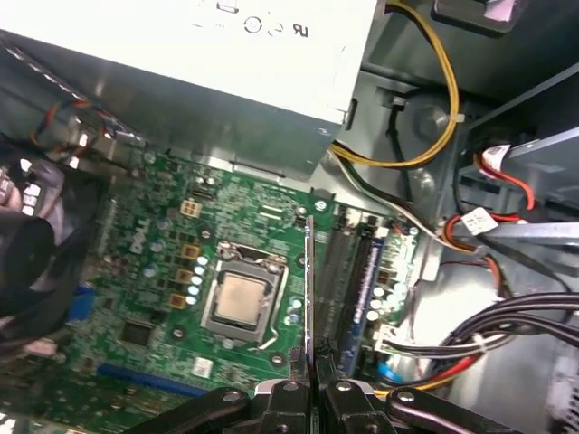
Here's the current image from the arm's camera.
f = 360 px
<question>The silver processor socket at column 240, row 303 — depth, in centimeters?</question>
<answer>26 cm</answer>
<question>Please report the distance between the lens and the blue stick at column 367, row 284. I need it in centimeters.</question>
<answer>25 cm</answer>
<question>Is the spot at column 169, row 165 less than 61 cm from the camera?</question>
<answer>Yes</answer>
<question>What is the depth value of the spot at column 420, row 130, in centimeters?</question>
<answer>28 cm</answer>
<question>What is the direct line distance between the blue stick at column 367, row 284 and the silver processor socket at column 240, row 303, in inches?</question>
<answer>4 in</answer>
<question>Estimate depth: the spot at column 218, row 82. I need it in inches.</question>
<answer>5 in</answer>
